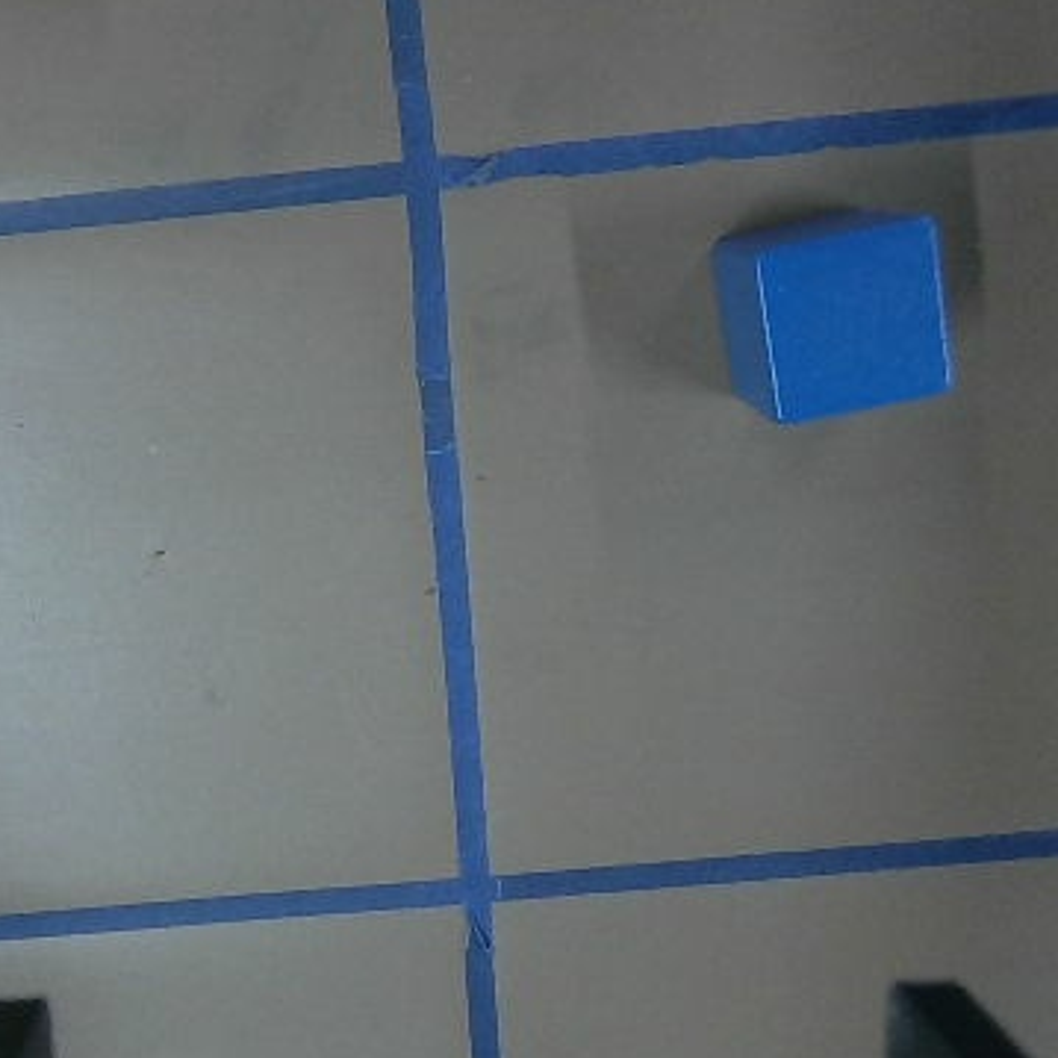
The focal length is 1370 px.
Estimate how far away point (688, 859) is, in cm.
46.9
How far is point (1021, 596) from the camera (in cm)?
44.5
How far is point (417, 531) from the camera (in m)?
0.442
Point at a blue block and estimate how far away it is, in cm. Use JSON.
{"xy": [835, 322], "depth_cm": 37.2}
